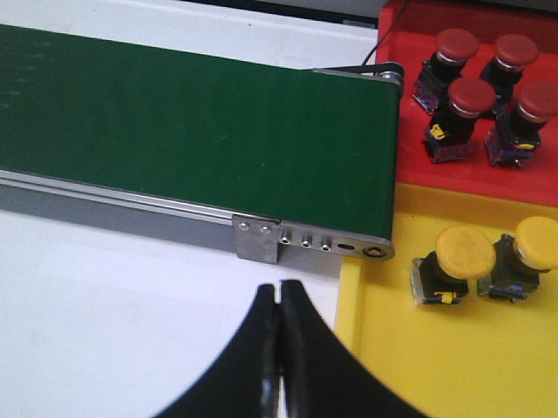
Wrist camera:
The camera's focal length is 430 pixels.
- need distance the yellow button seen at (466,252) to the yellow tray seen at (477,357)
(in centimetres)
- Approximately 9.4 cm
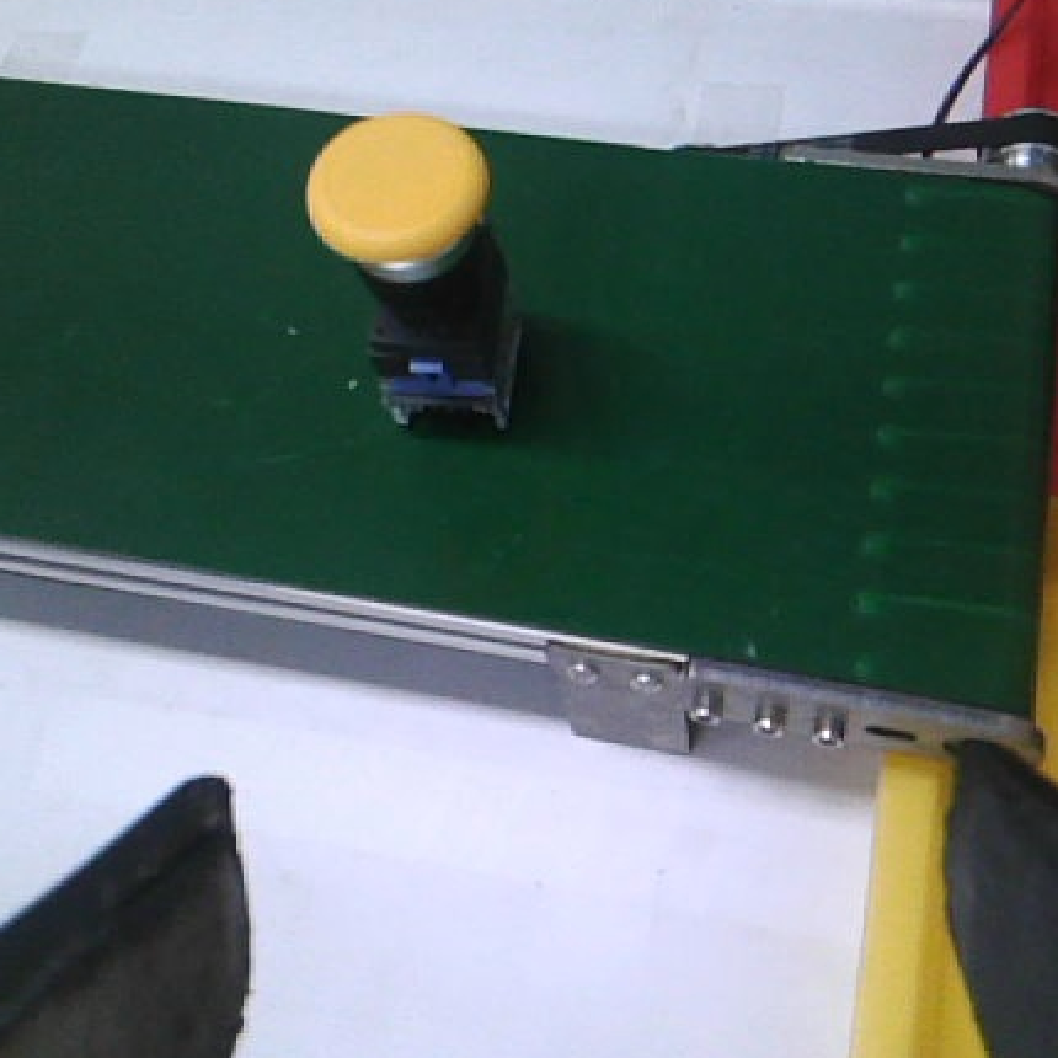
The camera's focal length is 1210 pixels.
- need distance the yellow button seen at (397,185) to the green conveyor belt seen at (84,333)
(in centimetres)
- Approximately 13.2 cm
